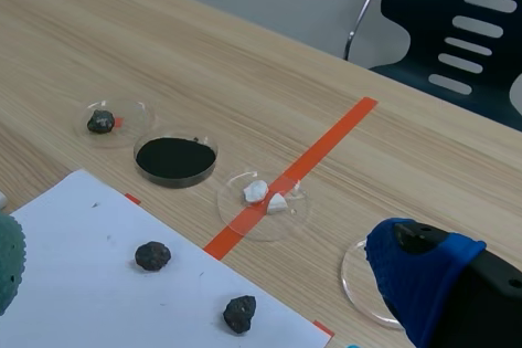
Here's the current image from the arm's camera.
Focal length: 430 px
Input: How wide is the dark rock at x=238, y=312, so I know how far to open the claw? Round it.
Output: I'd estimate 2 centimetres.
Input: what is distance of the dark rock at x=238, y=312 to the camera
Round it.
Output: It's 33 centimetres away.
